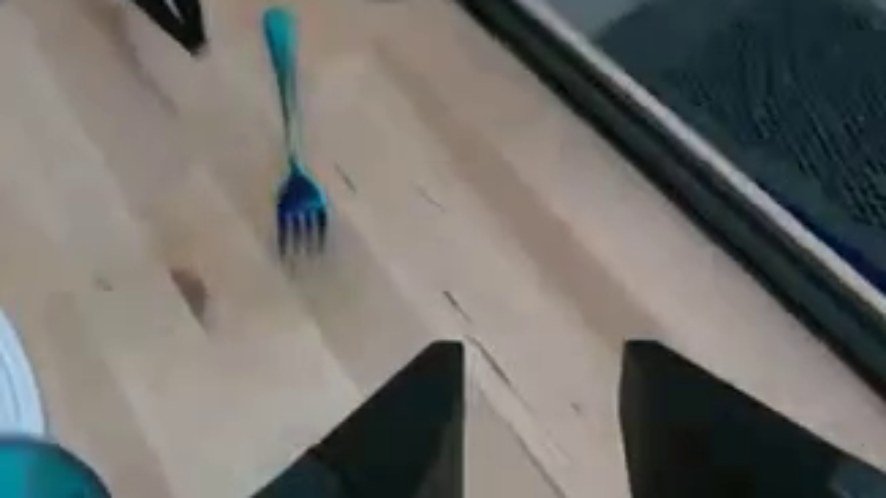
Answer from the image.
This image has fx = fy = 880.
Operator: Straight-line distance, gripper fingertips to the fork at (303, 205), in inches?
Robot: It measures 13.9 in.
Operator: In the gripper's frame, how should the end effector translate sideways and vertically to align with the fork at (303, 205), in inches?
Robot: Go 3.5 in to the left and 3.8 in down.
